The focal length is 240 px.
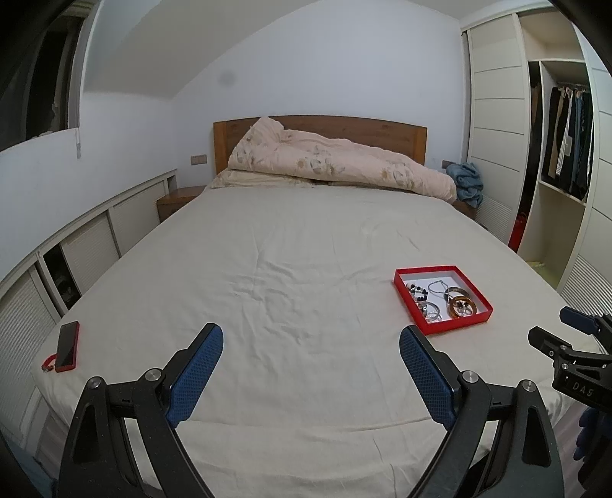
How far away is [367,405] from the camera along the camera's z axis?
313 mm

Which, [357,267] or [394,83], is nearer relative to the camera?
[357,267]

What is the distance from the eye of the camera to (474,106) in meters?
1.44

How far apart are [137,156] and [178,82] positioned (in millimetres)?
784

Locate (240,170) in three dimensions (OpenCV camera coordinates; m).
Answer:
(-0.503, -0.645, 1.543)

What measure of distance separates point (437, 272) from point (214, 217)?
3.113 ft

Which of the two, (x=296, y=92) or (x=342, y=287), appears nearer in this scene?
(x=342, y=287)

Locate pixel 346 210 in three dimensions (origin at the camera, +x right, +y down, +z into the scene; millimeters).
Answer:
(166, -237, 1095)

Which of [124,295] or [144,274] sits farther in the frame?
[144,274]

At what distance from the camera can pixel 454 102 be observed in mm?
1521

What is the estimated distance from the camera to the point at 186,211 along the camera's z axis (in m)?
1.14

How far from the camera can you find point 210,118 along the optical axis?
65.06 inches

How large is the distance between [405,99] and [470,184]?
3.000 ft

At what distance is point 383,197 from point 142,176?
1755mm

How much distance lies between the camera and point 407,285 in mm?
574

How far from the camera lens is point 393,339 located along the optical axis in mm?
434

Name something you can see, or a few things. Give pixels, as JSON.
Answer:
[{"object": "red-cased phone", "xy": [68, 347]}]

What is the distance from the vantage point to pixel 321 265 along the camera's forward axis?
67.4cm
